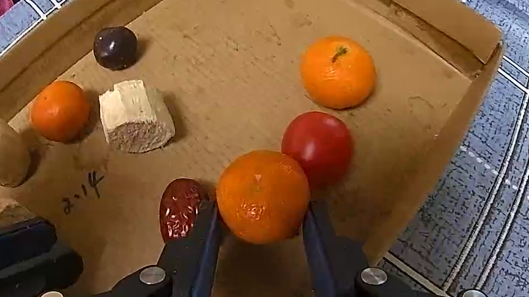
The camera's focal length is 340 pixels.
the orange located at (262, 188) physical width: 3 centimetres
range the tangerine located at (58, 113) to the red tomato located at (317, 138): 13 centimetres
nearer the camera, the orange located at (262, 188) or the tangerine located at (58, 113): the orange
